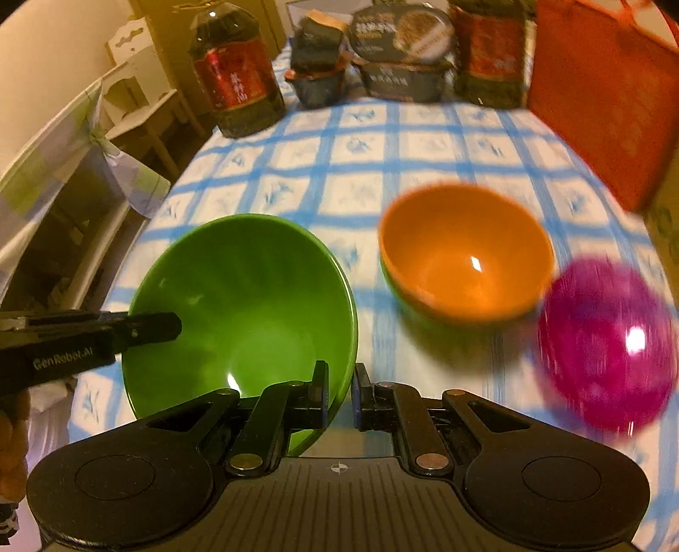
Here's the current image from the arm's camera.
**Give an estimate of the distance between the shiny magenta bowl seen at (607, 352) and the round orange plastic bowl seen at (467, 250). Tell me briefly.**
Estimated: 19.4 centimetres.

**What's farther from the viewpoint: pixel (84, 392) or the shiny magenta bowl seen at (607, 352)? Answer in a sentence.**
I'd go with pixel (84, 392).

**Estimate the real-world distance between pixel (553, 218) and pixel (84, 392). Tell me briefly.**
Somewhere around 70.1 centimetres.

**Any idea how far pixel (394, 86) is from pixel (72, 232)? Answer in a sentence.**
They're about 148.9 centimetres apart.

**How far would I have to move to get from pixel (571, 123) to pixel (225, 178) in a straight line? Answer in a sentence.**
I get 62.9 centimetres.

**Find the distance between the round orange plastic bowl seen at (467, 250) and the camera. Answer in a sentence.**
Its depth is about 30.7 centimetres.

